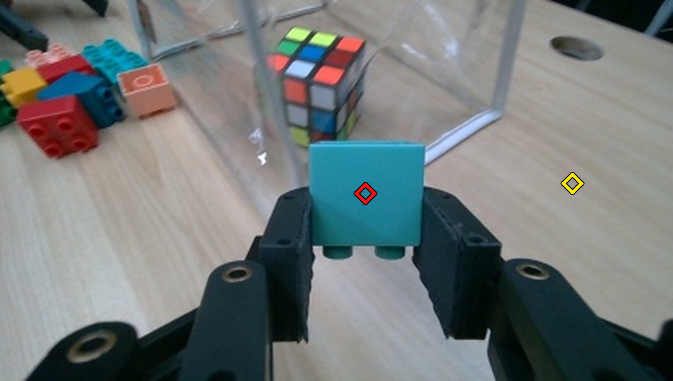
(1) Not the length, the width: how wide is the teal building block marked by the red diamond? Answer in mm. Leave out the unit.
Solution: 30
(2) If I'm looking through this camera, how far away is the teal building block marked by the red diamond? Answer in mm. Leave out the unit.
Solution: 93
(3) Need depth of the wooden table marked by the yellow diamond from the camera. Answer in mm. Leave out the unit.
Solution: 230
